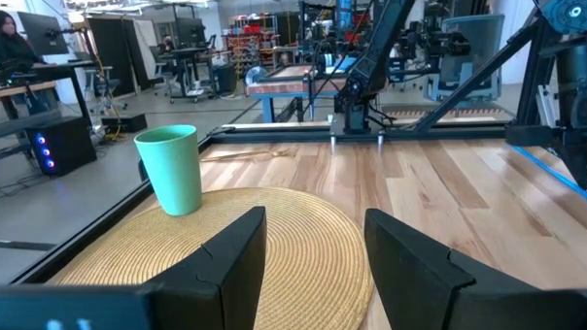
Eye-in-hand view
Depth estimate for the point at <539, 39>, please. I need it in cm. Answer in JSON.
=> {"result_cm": 59.5}
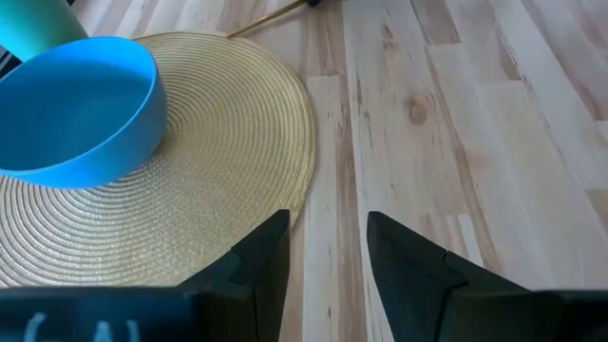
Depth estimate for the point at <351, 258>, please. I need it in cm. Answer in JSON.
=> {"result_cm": 23.2}
